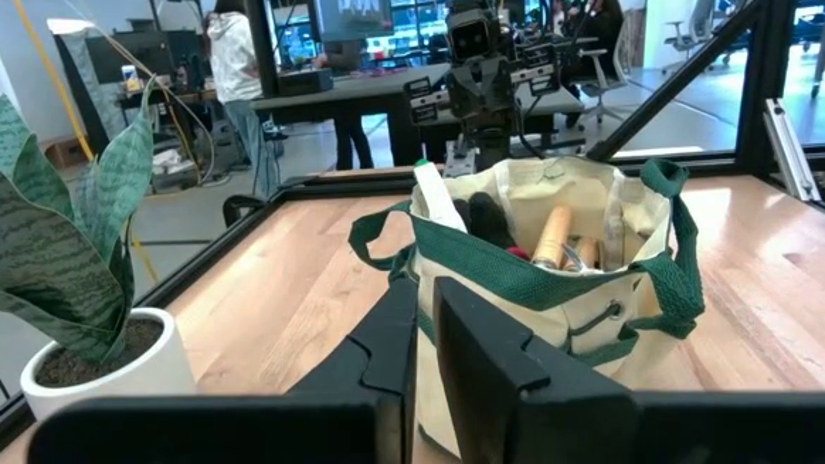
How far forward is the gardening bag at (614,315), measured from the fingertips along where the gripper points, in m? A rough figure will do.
0.08 metres.
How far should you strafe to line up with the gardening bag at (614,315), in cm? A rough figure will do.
Right 10 centimetres.
